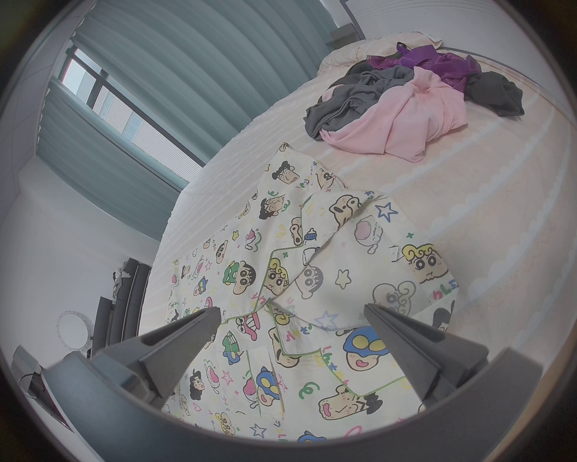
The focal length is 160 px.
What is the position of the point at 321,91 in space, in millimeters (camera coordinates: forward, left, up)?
(519, -144, 596)

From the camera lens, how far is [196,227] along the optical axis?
52.7 centimetres

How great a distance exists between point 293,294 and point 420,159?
0.262 m

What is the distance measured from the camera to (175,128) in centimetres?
109.9

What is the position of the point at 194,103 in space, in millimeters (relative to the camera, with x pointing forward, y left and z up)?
(985, 817, 1115)

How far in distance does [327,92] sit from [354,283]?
0.408m

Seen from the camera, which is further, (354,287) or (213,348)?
(213,348)

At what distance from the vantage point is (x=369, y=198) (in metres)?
0.174

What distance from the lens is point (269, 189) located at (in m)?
0.299

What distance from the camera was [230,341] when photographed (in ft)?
0.647

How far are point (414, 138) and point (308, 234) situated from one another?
20.6 cm

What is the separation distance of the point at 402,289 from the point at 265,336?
16.8 cm

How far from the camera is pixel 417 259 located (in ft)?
0.408

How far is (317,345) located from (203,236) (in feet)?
1.431

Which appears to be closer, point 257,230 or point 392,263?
point 392,263

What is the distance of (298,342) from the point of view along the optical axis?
0.148 meters

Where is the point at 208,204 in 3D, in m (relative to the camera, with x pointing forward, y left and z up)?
(0.566, 0.313, 0.106)

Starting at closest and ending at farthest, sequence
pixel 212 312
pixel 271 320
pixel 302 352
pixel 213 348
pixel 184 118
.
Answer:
pixel 212 312 < pixel 302 352 < pixel 271 320 < pixel 213 348 < pixel 184 118

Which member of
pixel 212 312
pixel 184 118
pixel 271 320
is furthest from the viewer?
pixel 184 118

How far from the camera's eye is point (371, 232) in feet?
0.553

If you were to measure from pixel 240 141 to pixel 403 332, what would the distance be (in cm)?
99.3

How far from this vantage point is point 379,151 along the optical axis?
208 mm

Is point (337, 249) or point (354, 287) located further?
point (337, 249)
